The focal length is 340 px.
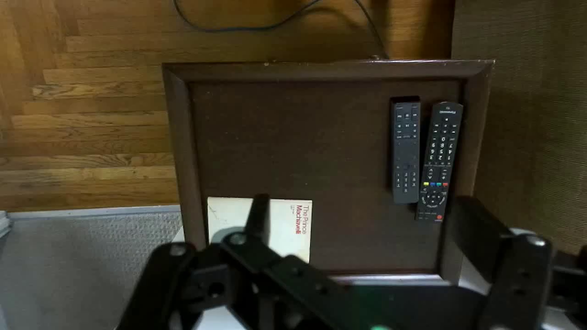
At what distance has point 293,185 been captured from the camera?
60.0 cm

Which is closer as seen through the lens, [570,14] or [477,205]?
[477,205]

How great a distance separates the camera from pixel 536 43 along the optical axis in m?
0.710

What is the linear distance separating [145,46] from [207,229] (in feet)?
2.730

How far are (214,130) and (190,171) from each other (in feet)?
0.263

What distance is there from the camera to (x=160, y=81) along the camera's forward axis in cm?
119.8

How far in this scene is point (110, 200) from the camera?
1354 mm

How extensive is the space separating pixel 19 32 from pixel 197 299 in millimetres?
1466

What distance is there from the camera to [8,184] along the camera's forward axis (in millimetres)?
1329

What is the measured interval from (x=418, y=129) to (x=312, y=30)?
0.749 m

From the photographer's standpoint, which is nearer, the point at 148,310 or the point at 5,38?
the point at 148,310

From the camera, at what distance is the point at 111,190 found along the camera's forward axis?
133.8 centimetres

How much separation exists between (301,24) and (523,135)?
75.7 centimetres

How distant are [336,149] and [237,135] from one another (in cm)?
17.1

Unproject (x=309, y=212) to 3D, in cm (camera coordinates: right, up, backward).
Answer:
(2.5, -8.4, -61.5)

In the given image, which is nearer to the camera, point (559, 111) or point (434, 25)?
point (559, 111)

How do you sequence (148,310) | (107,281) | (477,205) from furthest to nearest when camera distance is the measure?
(107,281), (477,205), (148,310)

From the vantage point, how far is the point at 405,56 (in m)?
1.149

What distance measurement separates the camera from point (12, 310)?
151.5cm

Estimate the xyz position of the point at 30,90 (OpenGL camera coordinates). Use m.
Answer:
(-0.956, 0.276, -1.211)

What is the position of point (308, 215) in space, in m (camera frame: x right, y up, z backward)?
(0.023, -0.089, -0.617)

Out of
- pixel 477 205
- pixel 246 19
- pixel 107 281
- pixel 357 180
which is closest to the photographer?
pixel 477 205

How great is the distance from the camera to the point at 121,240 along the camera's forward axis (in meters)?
1.399
